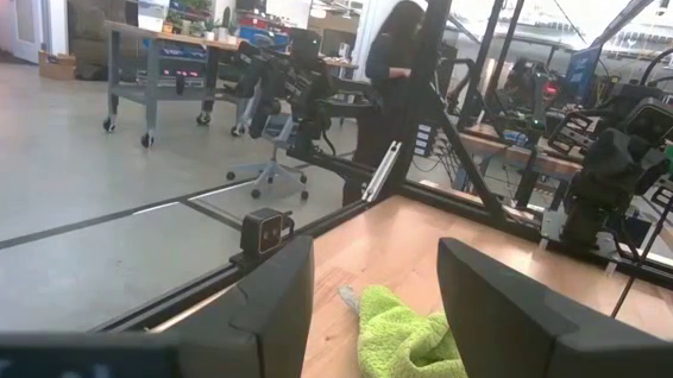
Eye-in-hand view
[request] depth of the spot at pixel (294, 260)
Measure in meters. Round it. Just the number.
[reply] 0.09
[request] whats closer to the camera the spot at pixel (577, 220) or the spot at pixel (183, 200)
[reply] spot at pixel (577, 220)
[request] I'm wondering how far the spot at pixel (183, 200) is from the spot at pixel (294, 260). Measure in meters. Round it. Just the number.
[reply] 2.74
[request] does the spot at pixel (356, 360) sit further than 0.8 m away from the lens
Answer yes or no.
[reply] no
